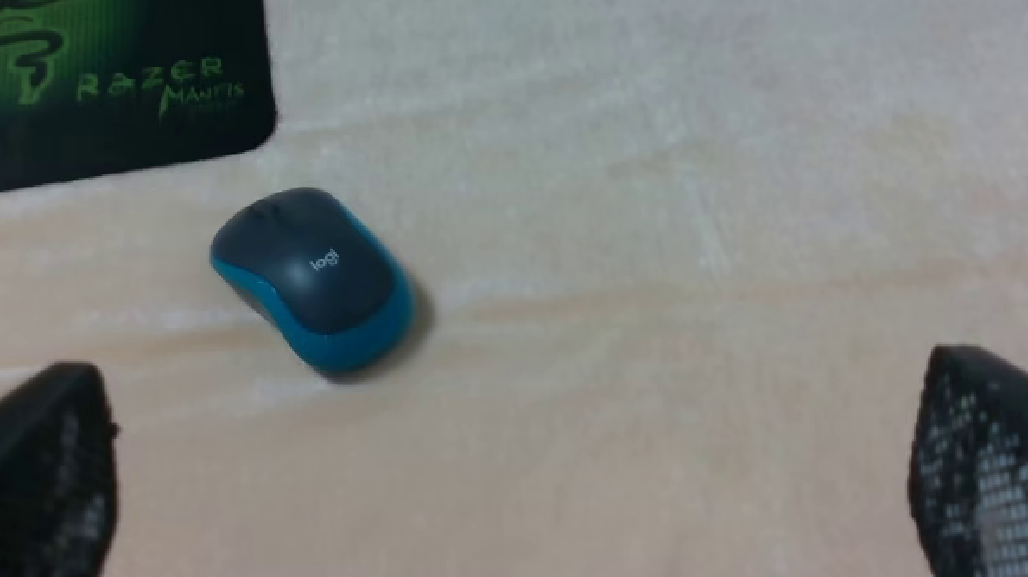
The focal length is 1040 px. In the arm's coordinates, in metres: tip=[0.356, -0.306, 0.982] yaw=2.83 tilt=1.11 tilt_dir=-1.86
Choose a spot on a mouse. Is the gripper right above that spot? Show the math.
Mouse: pixel (296, 253)
Where the gripper would land: below the image
Gap right in the image ≈ -0.080 m
Gap up in the image ≈ 0.186 m
Image right, in the arm's axes = (cos(yaw), sin(yaw)) = (cos(2.83), sin(2.83)) = (-0.952, 0.307)
Image up, in the arm's axes = (-sin(yaw), cos(yaw)) = (-0.307, -0.952)
Move = gap right · image right + gap up · image up = -0.080 · (-0.952, 0.307) + 0.186 · (-0.307, -0.952) = (0.019, -0.202) m
Goal = tip + move = (0.356, -0.306) + (0.019, -0.202) = (0.375, -0.508) m
Length of the move = √(0.019² + (-0.202)²) = 0.203 m
Lined up (within 0.02 m)? 0.203 ≥ 0.02, so no
